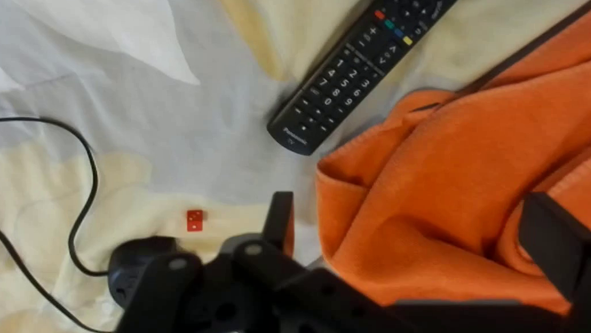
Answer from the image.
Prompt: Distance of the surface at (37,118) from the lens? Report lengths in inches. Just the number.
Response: 14.3

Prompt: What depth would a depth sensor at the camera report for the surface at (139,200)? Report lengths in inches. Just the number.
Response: 16.1

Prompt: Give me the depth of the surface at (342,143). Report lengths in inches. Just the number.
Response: 14.8

